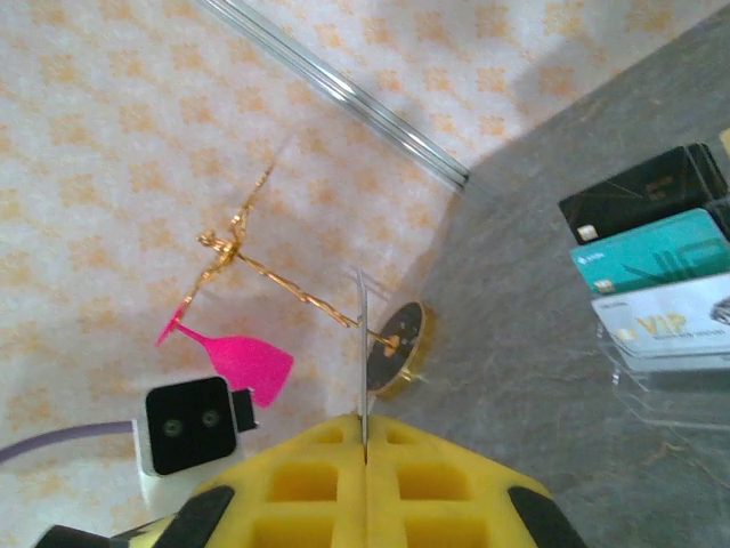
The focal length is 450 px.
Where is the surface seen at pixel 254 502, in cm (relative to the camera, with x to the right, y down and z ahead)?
(-1.6, 3.1, 6.0)

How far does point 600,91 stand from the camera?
0.582 meters

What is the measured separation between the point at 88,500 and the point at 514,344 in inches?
22.95

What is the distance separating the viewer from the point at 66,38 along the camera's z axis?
0.675 meters

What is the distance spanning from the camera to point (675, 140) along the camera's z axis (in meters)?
0.410

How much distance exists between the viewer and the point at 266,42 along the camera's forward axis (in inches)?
30.98

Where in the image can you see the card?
[363,344]

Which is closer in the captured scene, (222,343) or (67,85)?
(222,343)

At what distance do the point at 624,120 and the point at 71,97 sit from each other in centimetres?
76.0

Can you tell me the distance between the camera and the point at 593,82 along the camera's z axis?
0.603m

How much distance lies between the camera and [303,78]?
0.816 metres

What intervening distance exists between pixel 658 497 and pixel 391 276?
590 millimetres

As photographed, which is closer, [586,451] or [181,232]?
[586,451]

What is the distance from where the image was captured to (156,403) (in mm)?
212

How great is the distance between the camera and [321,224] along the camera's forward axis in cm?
78.8

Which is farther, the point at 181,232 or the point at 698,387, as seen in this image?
the point at 181,232

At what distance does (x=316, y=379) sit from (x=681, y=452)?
552 mm

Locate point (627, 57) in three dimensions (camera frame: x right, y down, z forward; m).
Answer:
(0.324, -0.267, 0.554)
